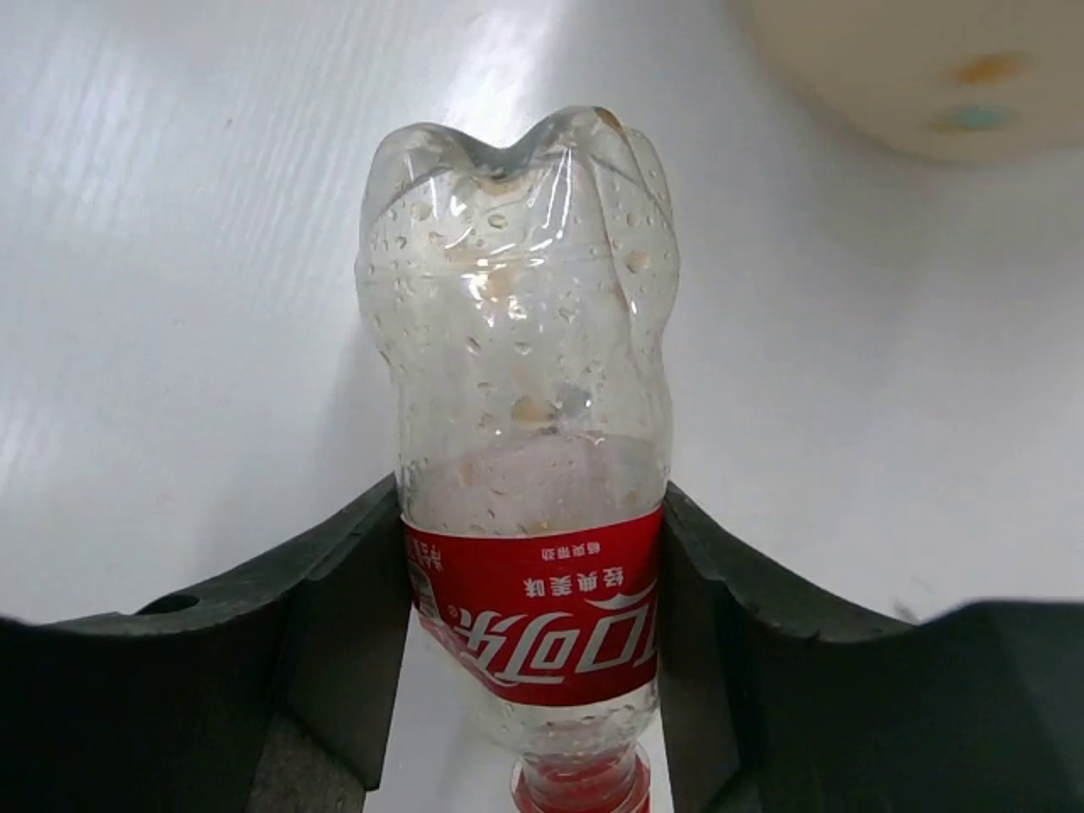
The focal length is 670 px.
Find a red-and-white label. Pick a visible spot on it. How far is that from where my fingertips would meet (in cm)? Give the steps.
Where the fingertips would meet: at (530, 487), depth ≈ 14.9 cm
Red-and-white label: at (547, 617), depth ≈ 11.1 cm
Ahead = object depth − fingertip depth = 11.1 − 14.9 = -3.8 cm
Right of the fingertips ≈ 0.4 cm
Down from the fingertips ≈ 1.7 cm
Total distance = √(ahead² + right² + down²) = √((-3.8)² + 0.4² + 1.7²) = 4.2 cm
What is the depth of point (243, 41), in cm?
20.3
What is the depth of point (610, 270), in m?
0.115
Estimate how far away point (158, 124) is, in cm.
19.8
